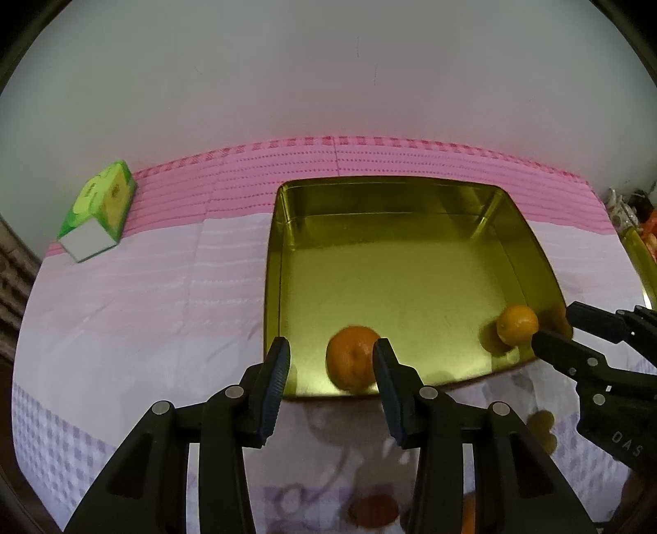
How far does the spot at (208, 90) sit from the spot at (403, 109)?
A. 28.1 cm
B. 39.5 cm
A
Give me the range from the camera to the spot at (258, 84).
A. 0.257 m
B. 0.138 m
A
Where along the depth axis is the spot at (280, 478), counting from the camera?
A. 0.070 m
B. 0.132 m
B
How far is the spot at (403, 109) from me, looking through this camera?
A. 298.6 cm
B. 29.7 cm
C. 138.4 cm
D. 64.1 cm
B
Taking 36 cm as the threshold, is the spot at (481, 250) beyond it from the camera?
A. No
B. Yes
A
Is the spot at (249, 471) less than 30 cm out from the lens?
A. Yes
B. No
A
